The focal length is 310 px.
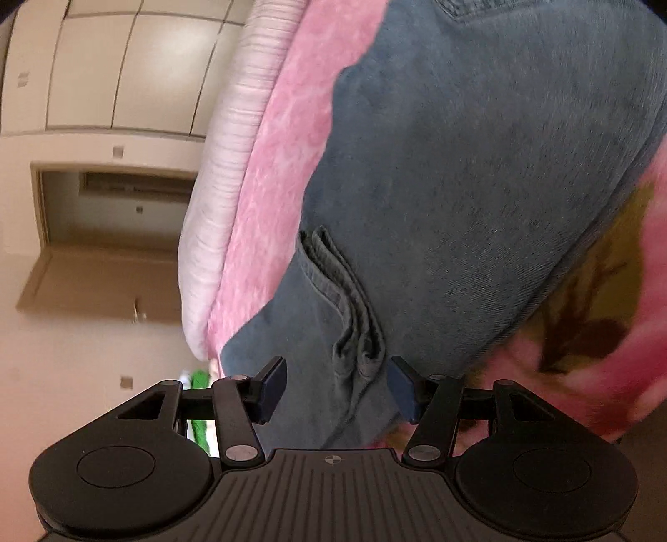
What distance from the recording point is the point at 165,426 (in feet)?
0.205

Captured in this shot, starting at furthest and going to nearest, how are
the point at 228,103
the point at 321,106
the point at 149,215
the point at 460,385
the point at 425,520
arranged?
1. the point at 149,215
2. the point at 228,103
3. the point at 321,106
4. the point at 460,385
5. the point at 425,520

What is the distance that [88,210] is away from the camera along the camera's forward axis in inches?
86.36

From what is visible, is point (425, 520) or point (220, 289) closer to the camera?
point (425, 520)

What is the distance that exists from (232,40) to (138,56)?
1.964ft

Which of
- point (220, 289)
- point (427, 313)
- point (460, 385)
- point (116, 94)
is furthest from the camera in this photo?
point (116, 94)

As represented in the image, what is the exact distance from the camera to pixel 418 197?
184mm

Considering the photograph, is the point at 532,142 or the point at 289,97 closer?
the point at 532,142

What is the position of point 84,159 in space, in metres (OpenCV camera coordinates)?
(-1.784, -0.941, 1.568)

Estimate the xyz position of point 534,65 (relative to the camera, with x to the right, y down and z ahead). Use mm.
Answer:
(102, -114, 102)

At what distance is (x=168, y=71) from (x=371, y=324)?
205.1 centimetres

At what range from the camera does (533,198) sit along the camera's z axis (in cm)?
11.9

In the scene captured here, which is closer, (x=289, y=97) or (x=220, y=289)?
(x=289, y=97)

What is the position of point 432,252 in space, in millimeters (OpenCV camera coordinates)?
(56, -22, 173)

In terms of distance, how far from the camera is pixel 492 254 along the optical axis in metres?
0.141

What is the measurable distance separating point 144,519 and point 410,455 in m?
0.054

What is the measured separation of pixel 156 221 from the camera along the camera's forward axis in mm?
2575

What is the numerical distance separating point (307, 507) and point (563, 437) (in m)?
0.059

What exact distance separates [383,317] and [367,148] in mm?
134

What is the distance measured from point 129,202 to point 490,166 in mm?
3041

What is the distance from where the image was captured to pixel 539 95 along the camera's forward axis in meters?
0.105

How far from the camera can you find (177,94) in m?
1.492

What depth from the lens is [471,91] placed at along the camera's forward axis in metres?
0.143
